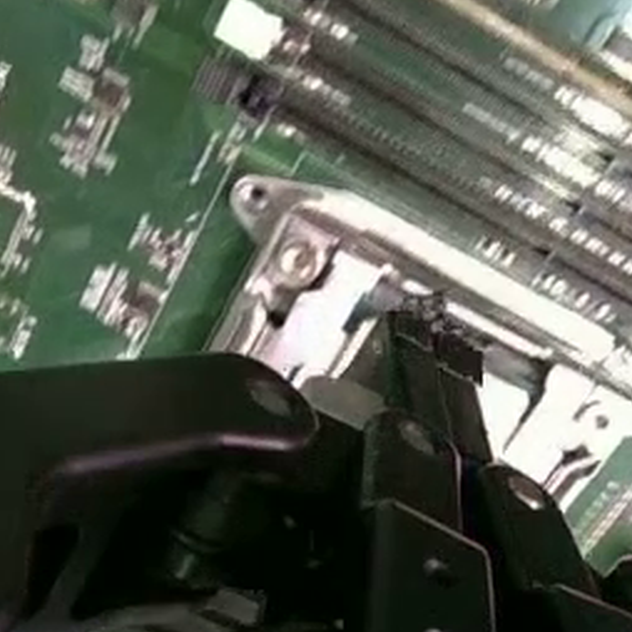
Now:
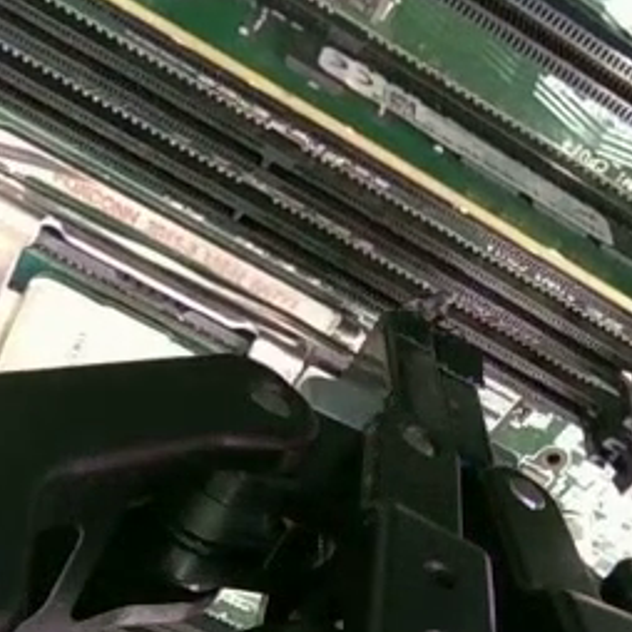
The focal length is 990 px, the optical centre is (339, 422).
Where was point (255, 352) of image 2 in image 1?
[551, 377]
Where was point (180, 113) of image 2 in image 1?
[508, 170]
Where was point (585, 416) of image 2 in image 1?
out of view
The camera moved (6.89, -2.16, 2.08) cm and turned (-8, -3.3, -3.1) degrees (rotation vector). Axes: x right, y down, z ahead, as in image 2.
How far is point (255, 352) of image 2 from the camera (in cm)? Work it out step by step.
In image 1: (551, 377)
Lens distortion: small
Without the rotation = (551, 377) rotated by (8, 3.3, 3.1) degrees = (621, 249)
Disparity in x = 621 − 255 = 366 px
Pixels from centre = 621 − 339 = 282 px
Depth = (focal length × move right − pixels from centre × move ahead) / disparity = (990 × 6.89 − 282 × 2.08) / 366 = (6821.1 − 586.56) / 366 = 6234.54 / 366 = 17.0 cm
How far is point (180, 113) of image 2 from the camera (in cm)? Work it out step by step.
In image 1: (508, 170)
Lens distortion: small
Without the rotation = (508, 170) rotated by (8, 3.3, 3.1) degrees = (595, 24)
Disparity in x = 595 − 180 = 415 px
Pixels from centre = 595 − 339 = 256 px
Depth = (focal length × move right − pixels from centre × move ahead) / disparity = (990 × 6.89 − 256 × 2.08) / 415 = (6821.1 − 532.48) / 415 = 6288.62 / 415 = 15.2 cm
